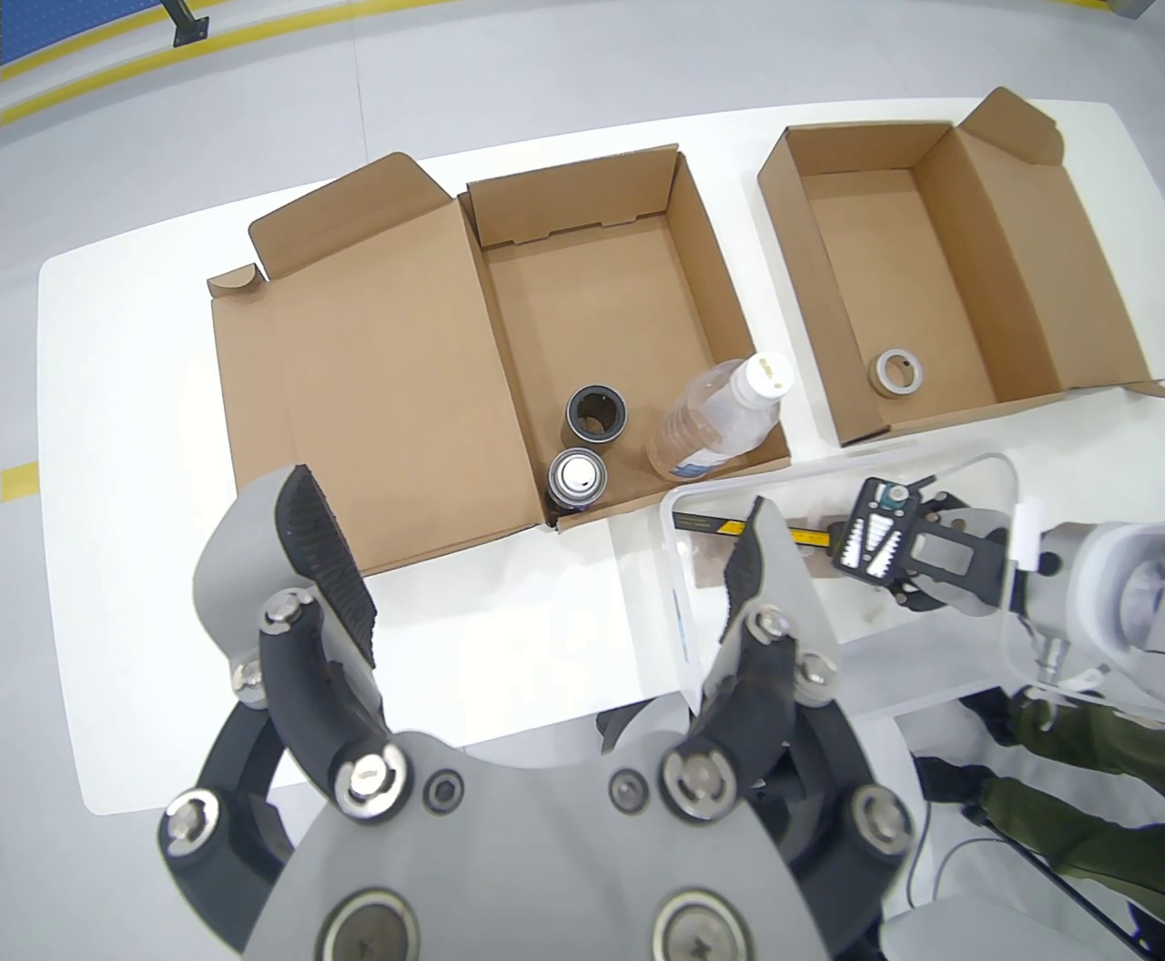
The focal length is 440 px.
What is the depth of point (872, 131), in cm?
42.5
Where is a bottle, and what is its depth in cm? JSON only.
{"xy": [730, 409], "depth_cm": 27.7}
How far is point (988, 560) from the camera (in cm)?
25.3
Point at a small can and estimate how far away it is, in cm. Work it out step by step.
Location: (576, 479)
Edge pixels: (577, 448), (577, 511)
Apparent size = 511 - 448 = 63 px
Actual size ≈ 4.9 cm
Distance = focal length · actual size / apparent size = 440 · 4.9 / 63 = 34.2 cm
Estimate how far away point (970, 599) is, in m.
0.29
